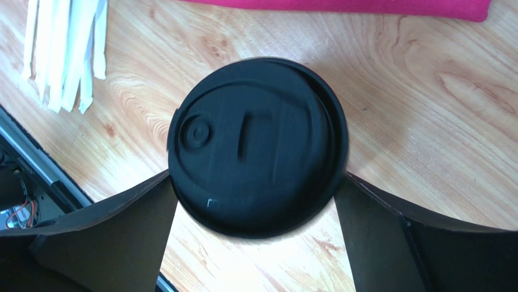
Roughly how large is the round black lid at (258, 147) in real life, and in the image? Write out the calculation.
Physical span ≈ 8.3 cm
Opposite edges: (168, 154), (348, 141)
Span in the image = √((348 − 168)² + (154 − 141)²) = 180 px
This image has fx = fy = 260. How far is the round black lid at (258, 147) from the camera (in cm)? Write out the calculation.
Depth = focal length × physical span / span in the image = 260 × 8.3 / 180 = 12.0 cm
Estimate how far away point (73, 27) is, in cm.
26.9
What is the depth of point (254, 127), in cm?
11.4
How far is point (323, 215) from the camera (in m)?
0.225
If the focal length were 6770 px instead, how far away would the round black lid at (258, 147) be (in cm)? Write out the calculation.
Depth = focal length × physical span / span in the image = 6770 × 8.3 / 180 = 312.2 cm
